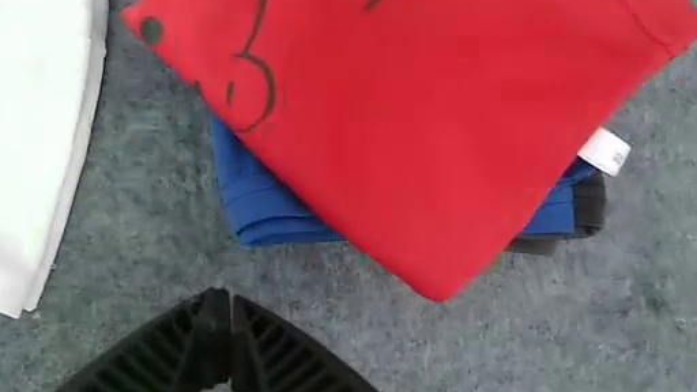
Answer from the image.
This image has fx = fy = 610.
Prompt: What's the range from the camera to the small white tag (millimeters)?
Response: approx. 222 mm

Prompt: What's the range from the camera to the red shirt (millimeters)?
Response: approx. 213 mm

Prompt: Confirm or deny: the small white tag is wider than 30 mm. Yes or no?
Response: no

